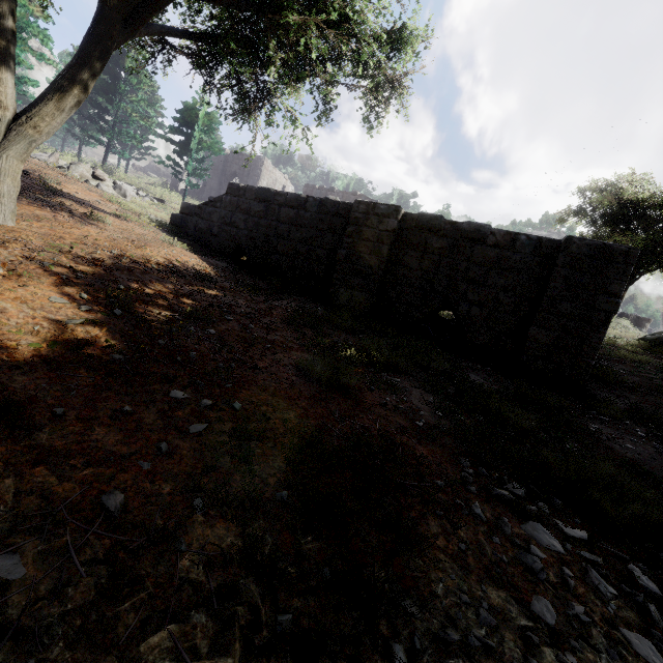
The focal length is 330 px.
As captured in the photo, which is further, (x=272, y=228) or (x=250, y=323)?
(x=272, y=228)

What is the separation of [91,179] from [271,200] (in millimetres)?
9128

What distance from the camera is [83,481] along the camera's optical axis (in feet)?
5.83

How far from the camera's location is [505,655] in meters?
1.66

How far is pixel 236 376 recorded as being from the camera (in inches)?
137

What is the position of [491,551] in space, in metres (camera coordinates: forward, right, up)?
(2.29, 1.11, -1.52)

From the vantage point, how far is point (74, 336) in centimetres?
291

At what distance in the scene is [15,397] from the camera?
2084 millimetres

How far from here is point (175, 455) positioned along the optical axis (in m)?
2.18

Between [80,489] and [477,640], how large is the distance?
217 cm

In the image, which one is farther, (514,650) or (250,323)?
(250,323)

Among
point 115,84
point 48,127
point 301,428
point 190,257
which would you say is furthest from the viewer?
point 115,84

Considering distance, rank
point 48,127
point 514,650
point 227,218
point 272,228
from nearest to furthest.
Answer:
point 514,650
point 48,127
point 272,228
point 227,218

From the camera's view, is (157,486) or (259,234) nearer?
(157,486)

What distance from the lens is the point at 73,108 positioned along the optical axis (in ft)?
16.2

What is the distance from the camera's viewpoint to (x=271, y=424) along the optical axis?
9.53 feet

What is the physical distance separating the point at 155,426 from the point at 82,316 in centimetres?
176

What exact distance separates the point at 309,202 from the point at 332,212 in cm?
83

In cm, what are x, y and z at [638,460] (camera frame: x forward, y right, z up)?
(465, 431, -181)

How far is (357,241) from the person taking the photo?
8.88 meters

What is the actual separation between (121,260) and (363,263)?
18.1 ft

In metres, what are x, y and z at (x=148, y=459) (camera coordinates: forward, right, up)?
(2.07, -1.14, -0.80)

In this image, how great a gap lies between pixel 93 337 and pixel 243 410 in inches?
62.5
